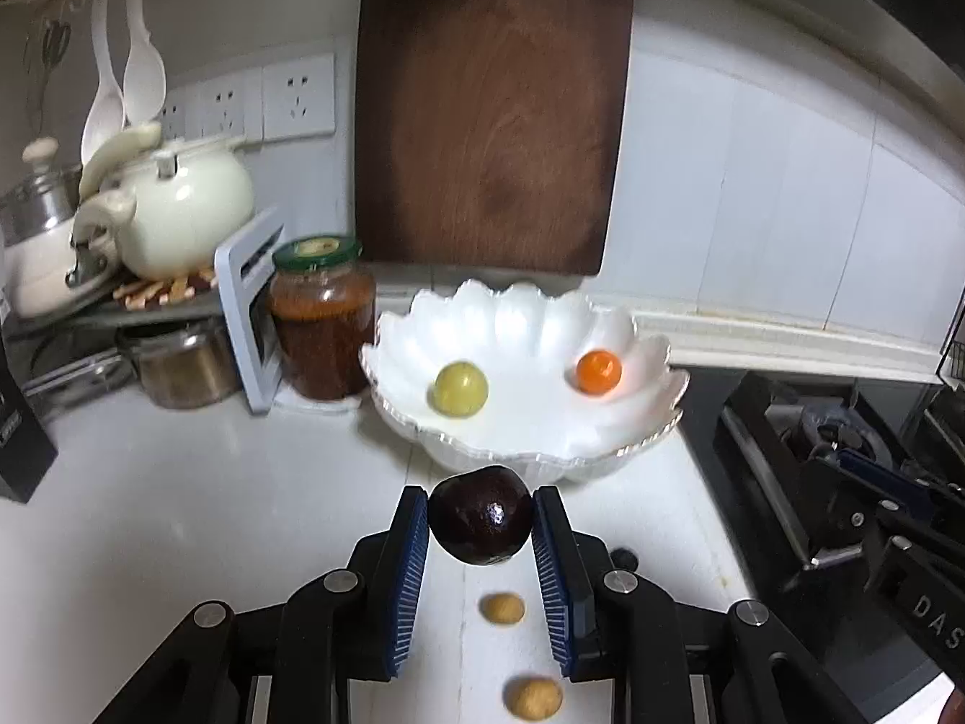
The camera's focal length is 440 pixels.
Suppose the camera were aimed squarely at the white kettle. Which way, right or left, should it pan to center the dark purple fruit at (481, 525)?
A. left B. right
B
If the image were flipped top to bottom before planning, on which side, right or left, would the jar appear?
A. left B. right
A
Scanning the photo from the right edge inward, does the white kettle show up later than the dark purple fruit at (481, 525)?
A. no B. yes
B
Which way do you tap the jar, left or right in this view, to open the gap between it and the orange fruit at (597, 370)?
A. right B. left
B
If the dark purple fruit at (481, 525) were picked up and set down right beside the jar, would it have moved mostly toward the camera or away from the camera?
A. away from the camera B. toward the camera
A
